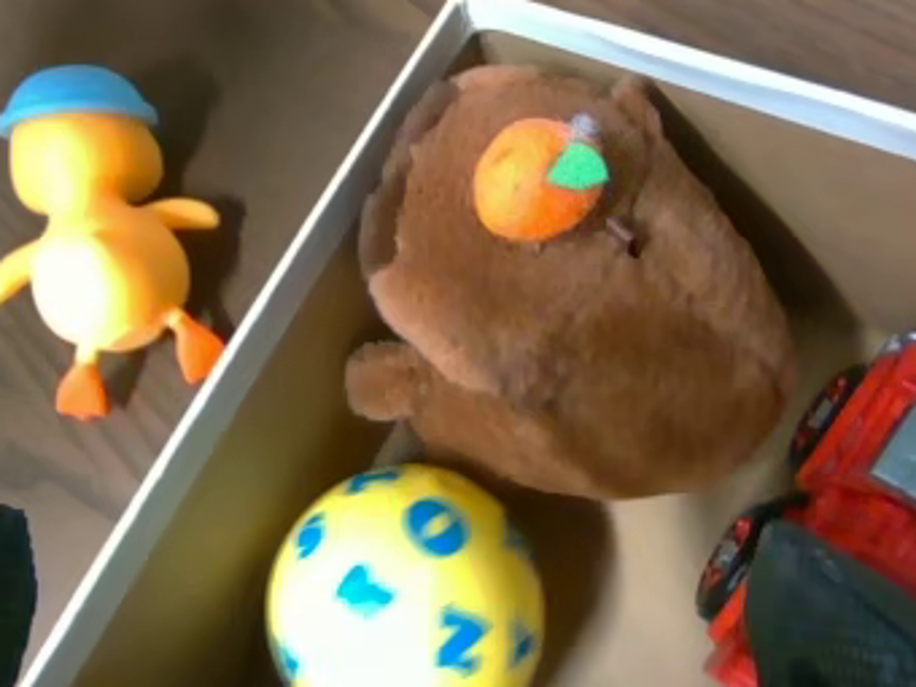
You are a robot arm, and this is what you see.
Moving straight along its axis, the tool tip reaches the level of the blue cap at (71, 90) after 0.22 meters.
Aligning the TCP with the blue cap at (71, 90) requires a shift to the left.
